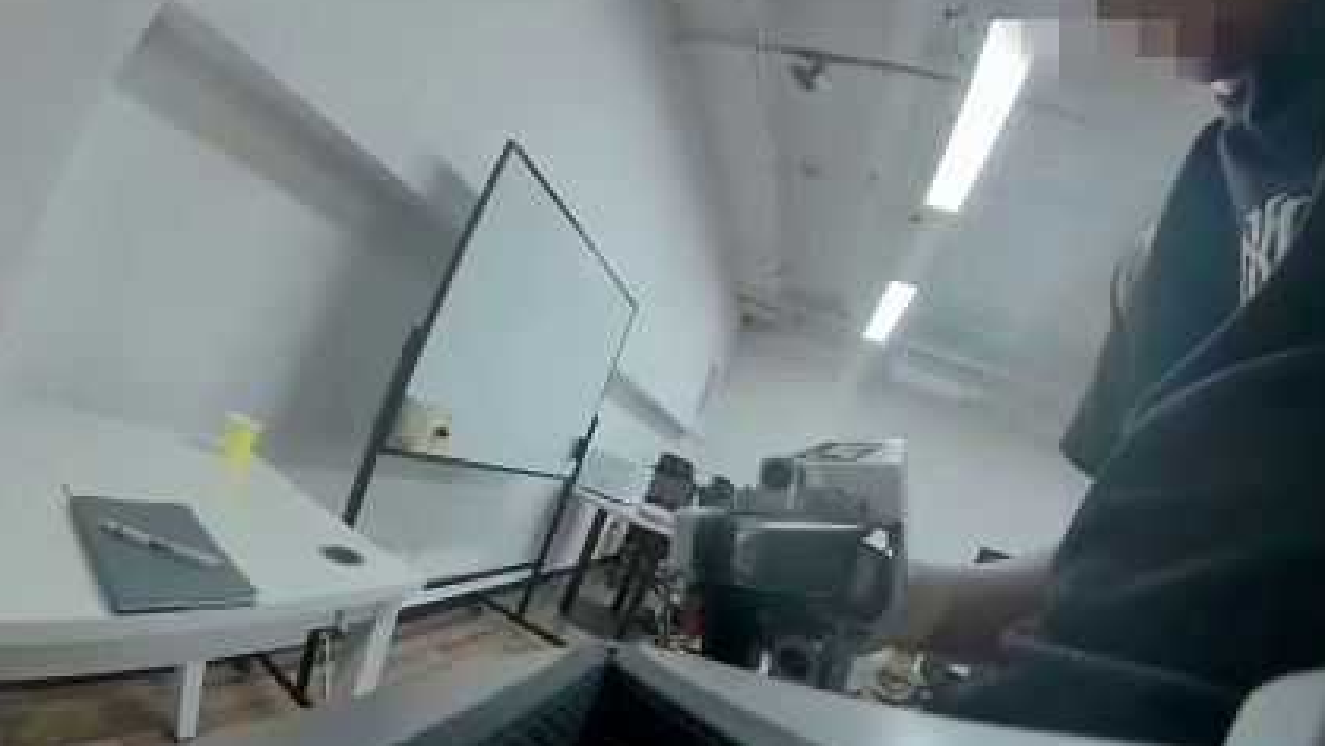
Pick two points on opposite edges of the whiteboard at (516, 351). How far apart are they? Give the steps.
True size ≈ 85.6 cm
Edge pixels: (470, 463), (572, 222)
Apparent size = √((572 − 470)² + (463 − 222)²) = 262 px
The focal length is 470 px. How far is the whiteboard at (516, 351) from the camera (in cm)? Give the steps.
Distance from the camera = focal length × true size ÷ apparent size = 470 × 85.6 ÷ 262 = 153.6 cm
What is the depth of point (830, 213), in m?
3.170
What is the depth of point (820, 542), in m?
0.176
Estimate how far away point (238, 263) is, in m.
0.889
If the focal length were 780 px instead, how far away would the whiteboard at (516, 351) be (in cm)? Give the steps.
Distance from the camera = focal length × true size ÷ apparent size = 780 × 85.6 ÷ 262 = 254.8 cm
